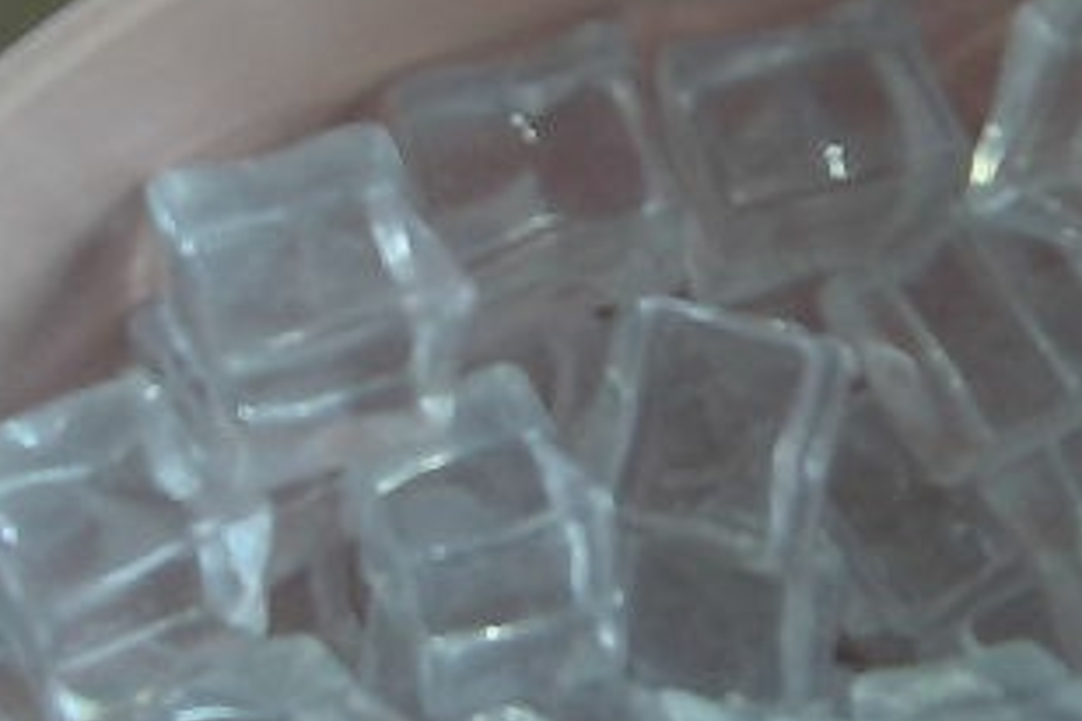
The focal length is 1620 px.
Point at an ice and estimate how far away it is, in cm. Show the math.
Location: (814, 134)
Edge pixels: (677, 176), (954, 112)
Span in pixels = sqrt((954 - 677)^2 + (176 - 112)^2) = 284 px
Real span: about 2.5 cm
Depth = focal length * real span / span in pixels = 1620 * 2.5 / 284 = 14.3 cm
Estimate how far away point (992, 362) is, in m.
0.15
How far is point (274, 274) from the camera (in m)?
0.14
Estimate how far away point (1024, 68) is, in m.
0.14
